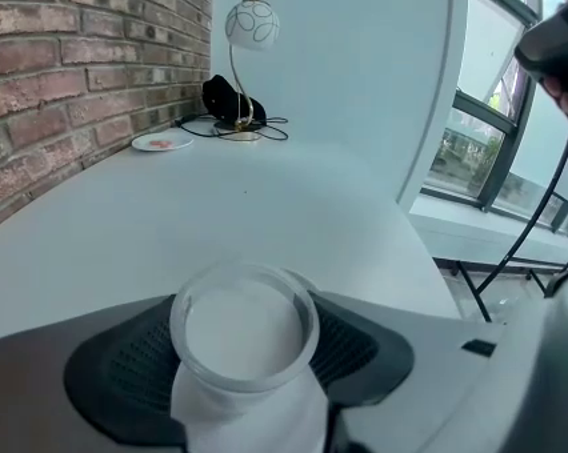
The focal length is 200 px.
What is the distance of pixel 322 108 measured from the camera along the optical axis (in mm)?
809

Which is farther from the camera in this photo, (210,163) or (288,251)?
(210,163)

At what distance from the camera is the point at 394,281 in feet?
0.717

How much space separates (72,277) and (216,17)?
3.351 feet

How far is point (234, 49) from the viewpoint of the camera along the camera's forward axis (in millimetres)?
639

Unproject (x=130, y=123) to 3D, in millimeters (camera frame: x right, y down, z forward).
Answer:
(-365, -246, 354)

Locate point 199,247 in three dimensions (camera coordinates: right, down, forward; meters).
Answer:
(-0.089, 0.024, 0.203)

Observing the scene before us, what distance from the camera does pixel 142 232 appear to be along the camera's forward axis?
0.644ft

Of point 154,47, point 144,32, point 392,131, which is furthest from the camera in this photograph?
point 392,131

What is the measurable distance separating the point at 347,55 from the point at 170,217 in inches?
36.80

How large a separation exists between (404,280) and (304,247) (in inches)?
4.81

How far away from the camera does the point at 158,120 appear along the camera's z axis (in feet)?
1.509

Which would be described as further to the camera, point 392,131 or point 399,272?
point 392,131

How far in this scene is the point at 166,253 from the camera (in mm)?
185

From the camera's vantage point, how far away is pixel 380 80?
0.736m

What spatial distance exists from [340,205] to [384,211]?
84mm

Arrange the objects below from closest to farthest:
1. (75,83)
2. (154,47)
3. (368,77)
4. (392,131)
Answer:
1. (75,83)
2. (154,47)
3. (368,77)
4. (392,131)

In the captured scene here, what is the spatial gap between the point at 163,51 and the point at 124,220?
537 mm

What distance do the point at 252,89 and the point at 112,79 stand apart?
614 mm

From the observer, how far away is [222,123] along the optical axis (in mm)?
535

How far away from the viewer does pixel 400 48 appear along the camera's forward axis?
0.647 m

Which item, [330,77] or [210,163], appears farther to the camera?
[330,77]

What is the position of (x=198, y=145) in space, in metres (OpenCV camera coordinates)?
(-0.207, -0.198, 0.436)
